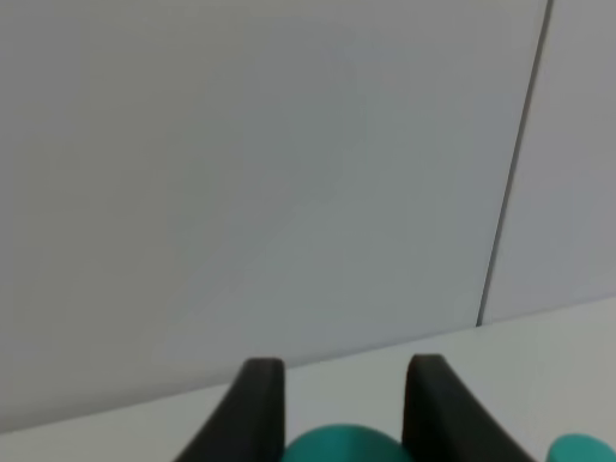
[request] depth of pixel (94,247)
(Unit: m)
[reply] About 0.35 meters
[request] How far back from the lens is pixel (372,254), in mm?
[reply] About 428 millimeters
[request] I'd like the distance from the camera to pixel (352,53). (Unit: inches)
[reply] About 14 inches
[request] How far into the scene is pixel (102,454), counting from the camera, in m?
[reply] About 0.36 meters
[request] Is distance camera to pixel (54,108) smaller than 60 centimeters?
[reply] Yes
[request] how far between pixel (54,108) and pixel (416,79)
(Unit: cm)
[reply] About 18 centimeters
